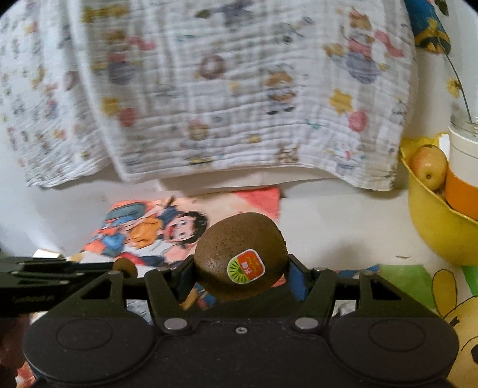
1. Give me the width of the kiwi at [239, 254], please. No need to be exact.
Probably around 53 millimetres.
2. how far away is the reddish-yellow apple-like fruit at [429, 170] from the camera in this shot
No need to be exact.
Somewhere near 196 millimetres.
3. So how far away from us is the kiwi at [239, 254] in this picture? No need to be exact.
The kiwi at [239, 254] sits about 117 millimetres away.
